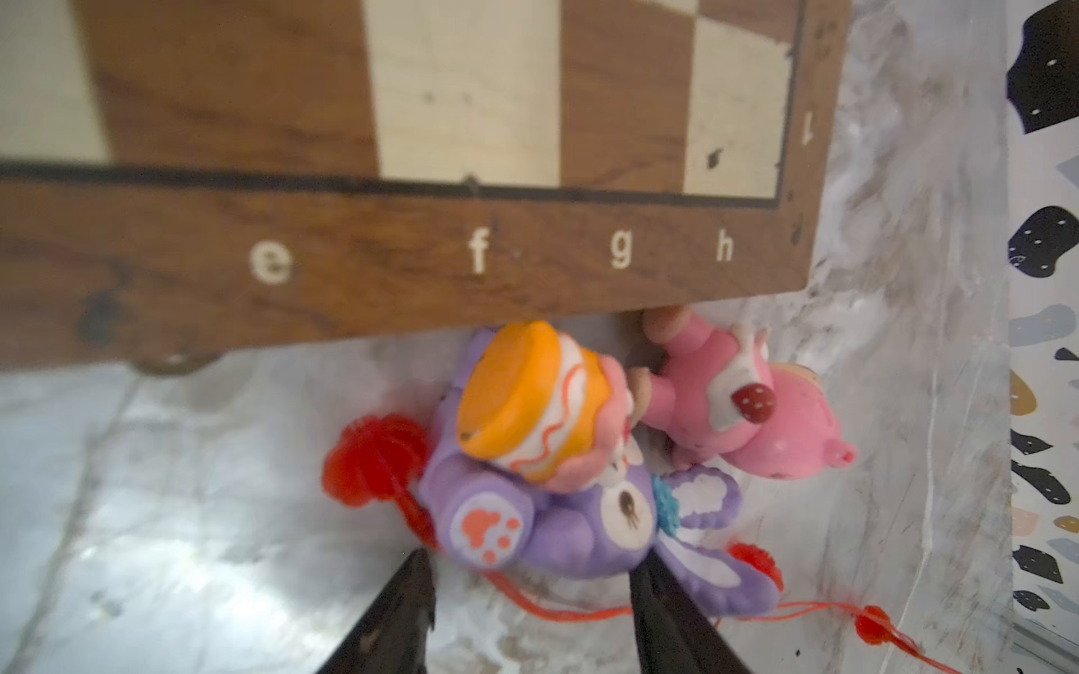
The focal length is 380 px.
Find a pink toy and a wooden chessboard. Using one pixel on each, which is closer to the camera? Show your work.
Pink toy: pixel (732, 405), depth ≈ 8.9 cm
Wooden chessboard: pixel (275, 172), depth ≈ 4.7 cm
Depths: 4.7 < 8.9
Closer: wooden chessboard
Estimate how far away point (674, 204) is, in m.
0.072
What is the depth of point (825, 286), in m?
0.145
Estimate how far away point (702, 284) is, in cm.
7.8
